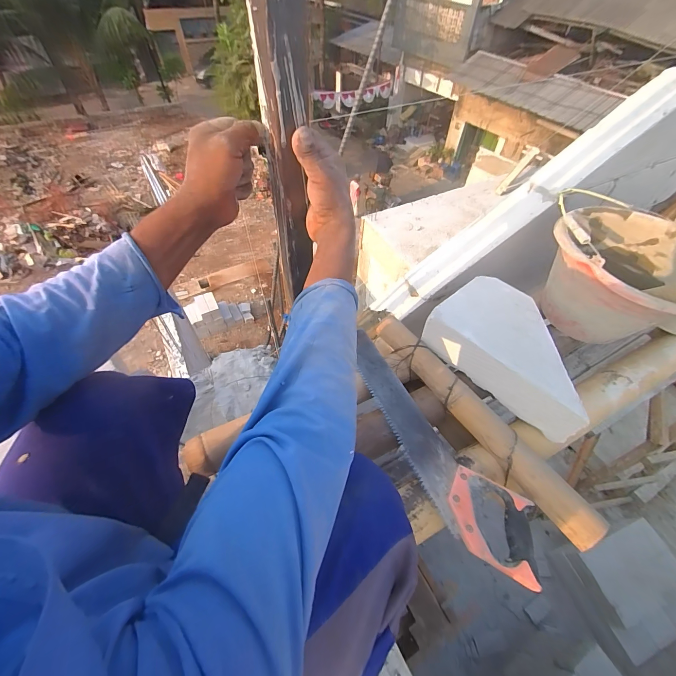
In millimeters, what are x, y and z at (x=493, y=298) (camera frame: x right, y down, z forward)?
(319, -80, 657)

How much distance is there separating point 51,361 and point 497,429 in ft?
2.072

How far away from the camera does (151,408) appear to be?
0.393 m

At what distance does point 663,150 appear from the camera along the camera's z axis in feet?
2.811

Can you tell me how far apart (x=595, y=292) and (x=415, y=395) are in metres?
0.419

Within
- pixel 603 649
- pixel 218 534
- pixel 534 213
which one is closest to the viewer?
pixel 218 534

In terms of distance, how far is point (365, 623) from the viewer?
1.031 ft

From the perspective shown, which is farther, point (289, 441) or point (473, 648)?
point (473, 648)

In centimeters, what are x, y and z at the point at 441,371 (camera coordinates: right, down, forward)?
(20.4, 6.6, 63.2)

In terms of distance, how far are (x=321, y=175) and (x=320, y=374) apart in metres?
0.212

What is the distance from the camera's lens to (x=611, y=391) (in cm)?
65.0

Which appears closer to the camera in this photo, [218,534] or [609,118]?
[218,534]

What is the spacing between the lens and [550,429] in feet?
1.833

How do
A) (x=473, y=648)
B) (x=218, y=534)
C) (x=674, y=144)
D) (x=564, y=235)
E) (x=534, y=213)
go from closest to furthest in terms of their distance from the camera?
1. (x=218, y=534)
2. (x=564, y=235)
3. (x=534, y=213)
4. (x=674, y=144)
5. (x=473, y=648)

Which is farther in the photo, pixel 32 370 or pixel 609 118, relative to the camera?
pixel 609 118

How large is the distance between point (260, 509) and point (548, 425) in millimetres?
553

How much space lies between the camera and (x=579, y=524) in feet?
1.568

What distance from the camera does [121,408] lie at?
374 mm

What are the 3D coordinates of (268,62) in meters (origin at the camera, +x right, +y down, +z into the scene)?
(-0.060, -0.240, 0.278)

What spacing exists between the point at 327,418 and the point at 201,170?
0.890 ft

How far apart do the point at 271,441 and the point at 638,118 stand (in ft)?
3.546

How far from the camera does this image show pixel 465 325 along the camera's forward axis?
62.1 cm

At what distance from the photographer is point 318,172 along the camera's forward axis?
0.336m
